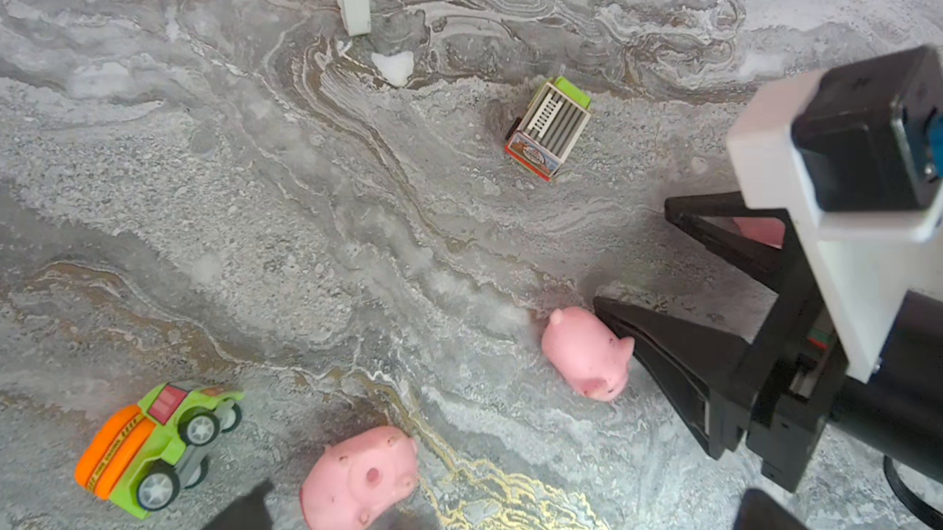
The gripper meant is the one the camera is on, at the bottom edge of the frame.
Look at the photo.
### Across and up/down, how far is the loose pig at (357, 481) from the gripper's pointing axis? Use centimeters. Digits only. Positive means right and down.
(-5.6, 7.7)

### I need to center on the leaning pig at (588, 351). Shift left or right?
right

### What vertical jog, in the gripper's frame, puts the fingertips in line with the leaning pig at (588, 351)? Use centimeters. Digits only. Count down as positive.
5.5

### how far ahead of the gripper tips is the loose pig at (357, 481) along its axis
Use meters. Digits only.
0.068

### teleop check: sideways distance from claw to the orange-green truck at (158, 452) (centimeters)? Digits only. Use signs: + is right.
-12.5

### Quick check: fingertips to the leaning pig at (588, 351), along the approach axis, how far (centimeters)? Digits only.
11.4

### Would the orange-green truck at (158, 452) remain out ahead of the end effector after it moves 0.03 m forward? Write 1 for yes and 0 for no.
1

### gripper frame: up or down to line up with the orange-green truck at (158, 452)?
down

